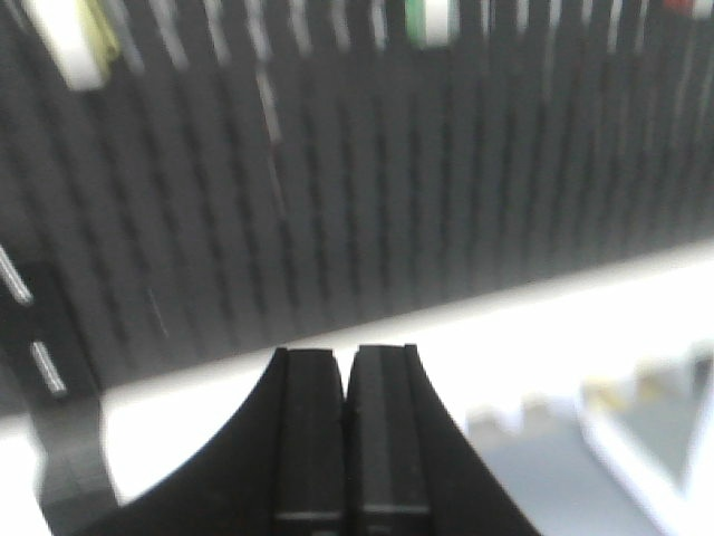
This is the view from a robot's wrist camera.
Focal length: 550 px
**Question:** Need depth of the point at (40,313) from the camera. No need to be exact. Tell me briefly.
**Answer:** 231 mm from the camera.

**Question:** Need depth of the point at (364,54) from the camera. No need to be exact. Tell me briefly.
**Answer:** 224 mm from the camera.

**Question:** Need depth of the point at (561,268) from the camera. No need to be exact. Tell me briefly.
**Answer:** 304 mm from the camera.

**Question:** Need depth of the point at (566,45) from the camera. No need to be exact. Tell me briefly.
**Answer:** 248 mm from the camera.

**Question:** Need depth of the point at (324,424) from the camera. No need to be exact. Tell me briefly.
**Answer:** 86 mm from the camera.

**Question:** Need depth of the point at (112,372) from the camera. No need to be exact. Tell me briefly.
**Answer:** 255 mm from the camera.

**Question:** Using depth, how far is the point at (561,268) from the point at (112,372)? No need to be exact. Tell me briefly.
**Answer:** Close to 236 mm.

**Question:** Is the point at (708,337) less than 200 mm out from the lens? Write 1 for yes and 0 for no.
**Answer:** 0

